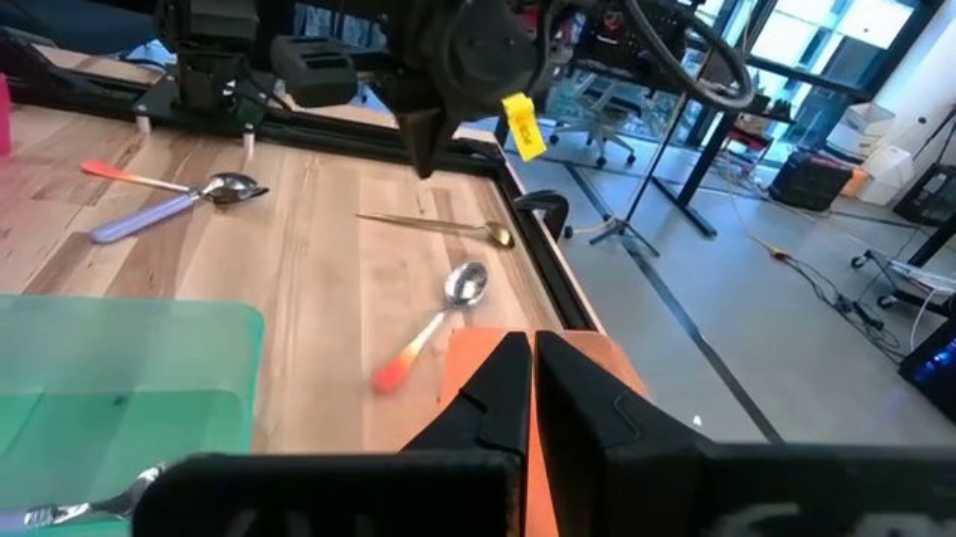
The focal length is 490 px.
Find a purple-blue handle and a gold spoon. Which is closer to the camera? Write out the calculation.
Purple-blue handle: pixel (124, 225), depth ≈ 39.8 cm
Gold spoon: pixel (496, 231), depth ≈ 55.5 cm
Comparison: 39.8 < 55.5
Answer: purple-blue handle
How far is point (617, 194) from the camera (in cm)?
316.7
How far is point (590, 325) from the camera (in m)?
0.45
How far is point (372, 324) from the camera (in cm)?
39.5
